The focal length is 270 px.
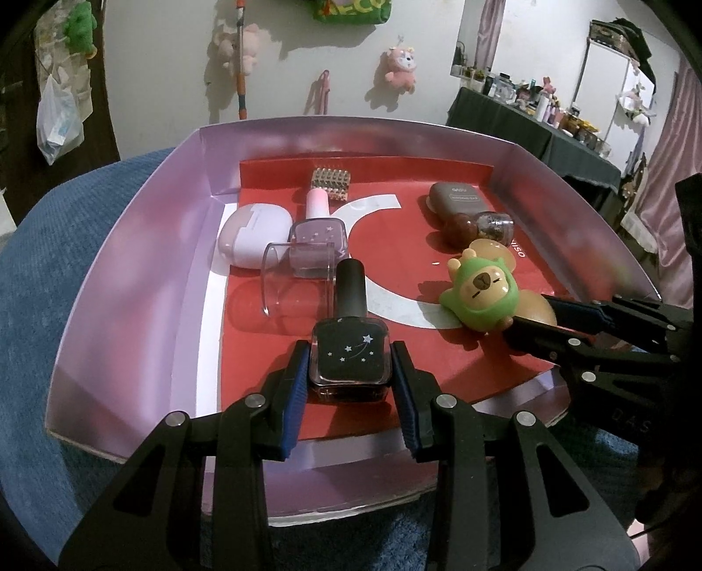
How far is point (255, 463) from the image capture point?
0.05 meters

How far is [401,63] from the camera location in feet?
3.07

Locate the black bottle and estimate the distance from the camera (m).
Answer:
(348,351), 0.108 m

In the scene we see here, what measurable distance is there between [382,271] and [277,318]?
7.2 centimetres

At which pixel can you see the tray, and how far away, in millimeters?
(131, 272), 94 millimeters

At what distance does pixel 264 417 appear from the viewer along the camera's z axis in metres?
0.07

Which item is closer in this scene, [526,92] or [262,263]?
[262,263]

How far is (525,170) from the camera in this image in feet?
0.72

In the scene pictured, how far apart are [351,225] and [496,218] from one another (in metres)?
0.12

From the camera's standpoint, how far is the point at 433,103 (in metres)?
1.22

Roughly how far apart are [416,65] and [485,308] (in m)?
1.46

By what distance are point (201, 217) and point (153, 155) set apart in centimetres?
22.8

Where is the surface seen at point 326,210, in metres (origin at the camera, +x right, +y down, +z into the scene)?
(-0.015, -0.050, 0.187)

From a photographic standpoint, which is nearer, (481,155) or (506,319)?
(506,319)

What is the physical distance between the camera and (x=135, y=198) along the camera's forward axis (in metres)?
0.10

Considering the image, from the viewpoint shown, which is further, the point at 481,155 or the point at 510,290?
the point at 481,155

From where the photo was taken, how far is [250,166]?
7.96 inches

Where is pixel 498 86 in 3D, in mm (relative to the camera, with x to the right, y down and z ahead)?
(806, -1044, 1011)

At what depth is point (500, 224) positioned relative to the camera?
0.606ft
